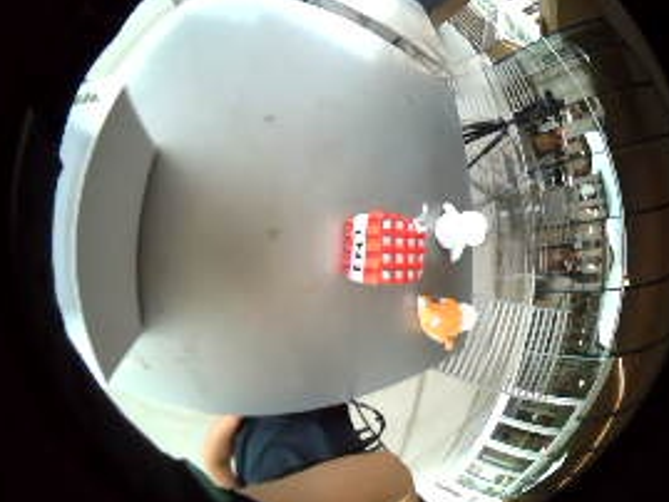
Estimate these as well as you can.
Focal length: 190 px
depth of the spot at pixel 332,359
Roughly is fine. 36 cm.
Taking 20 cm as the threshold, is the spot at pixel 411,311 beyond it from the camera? Yes.
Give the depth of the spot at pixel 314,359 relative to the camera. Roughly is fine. 34 cm.
